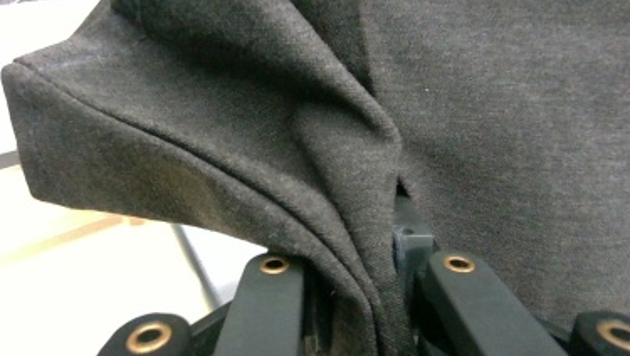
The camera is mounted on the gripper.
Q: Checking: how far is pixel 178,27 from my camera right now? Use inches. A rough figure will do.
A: ~4 inches
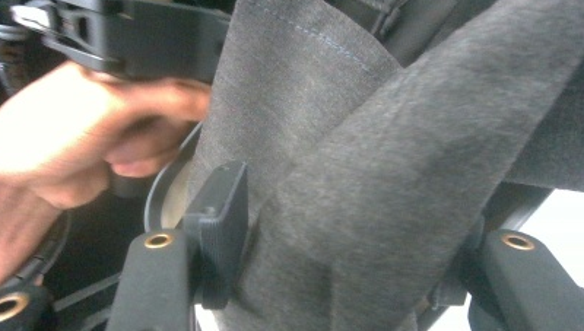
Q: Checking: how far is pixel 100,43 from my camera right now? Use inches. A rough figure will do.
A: ~5 inches
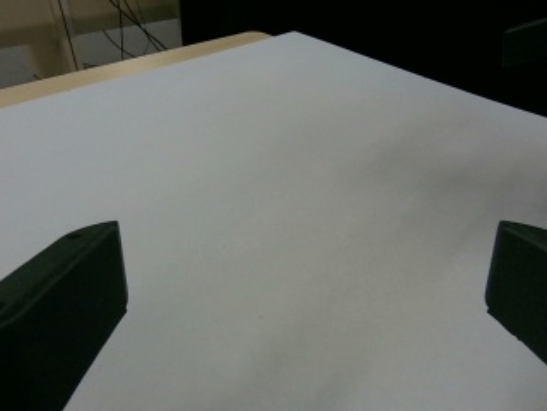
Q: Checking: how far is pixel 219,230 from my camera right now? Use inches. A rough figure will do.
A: ~11 inches
